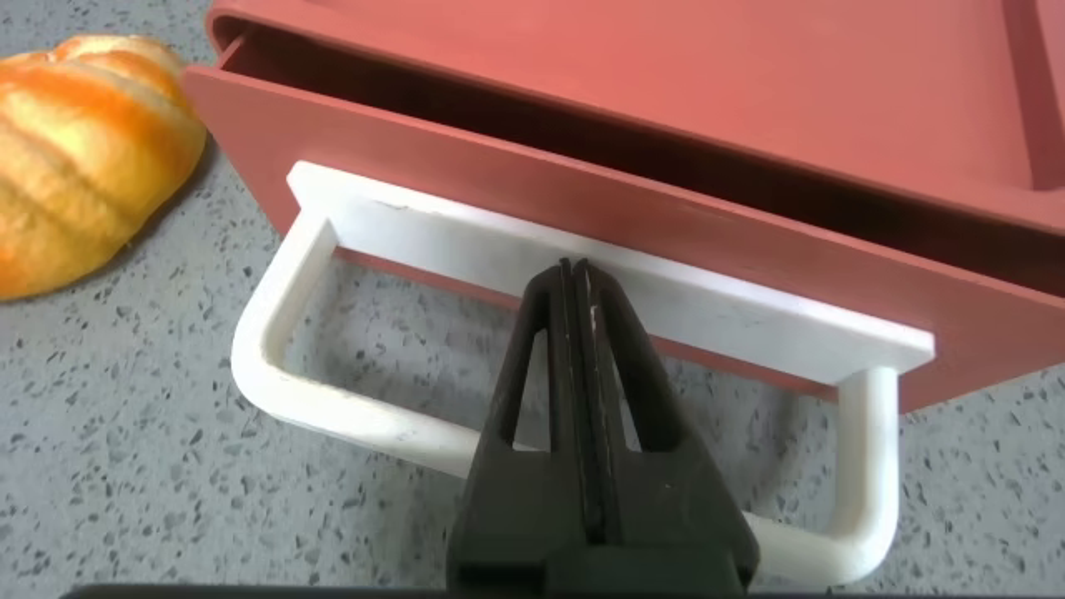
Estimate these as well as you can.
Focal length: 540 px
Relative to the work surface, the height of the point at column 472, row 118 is 0.062 m.
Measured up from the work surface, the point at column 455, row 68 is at 0.081 m.
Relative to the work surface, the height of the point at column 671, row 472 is 0.083 m.
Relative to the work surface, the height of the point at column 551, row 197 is 0.068 m.
